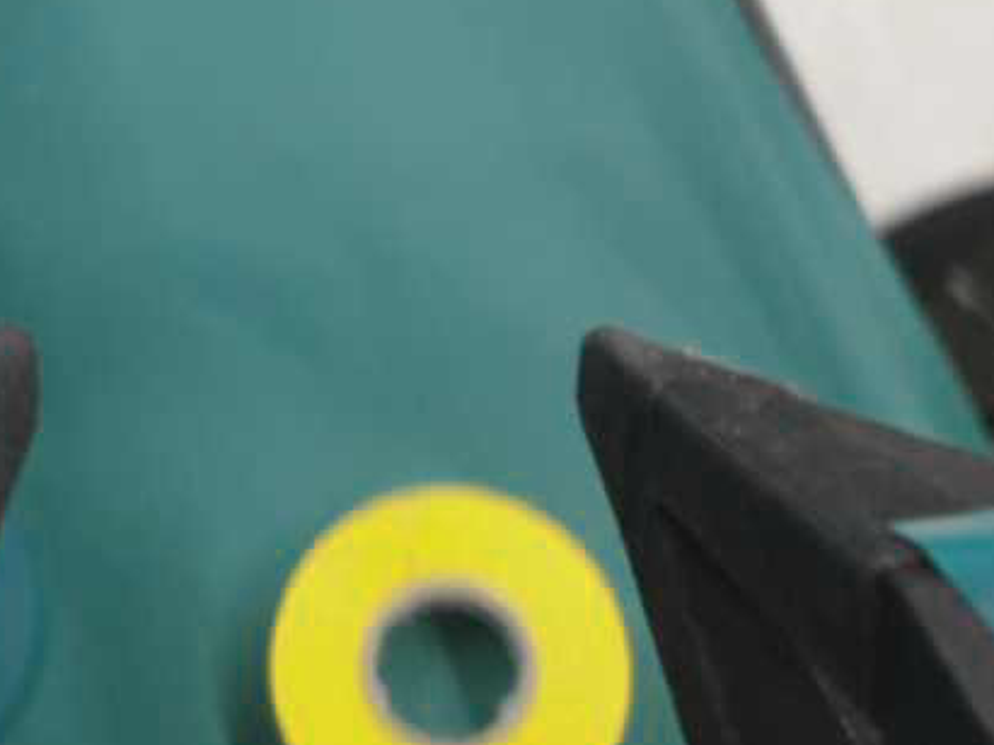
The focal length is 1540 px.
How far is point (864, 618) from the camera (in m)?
0.100
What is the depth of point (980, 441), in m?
0.360
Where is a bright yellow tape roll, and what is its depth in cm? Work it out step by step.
Pixel: (477, 547)
Endpoints: (272, 657), (630, 657)
Size in the image = 630 − 272 = 358 px
Real size ≈ 7.6 cm
Depth = focal length × real size / size in the image = 1540 × 7.6 / 358 = 32.7 cm
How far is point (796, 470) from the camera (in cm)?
11.4
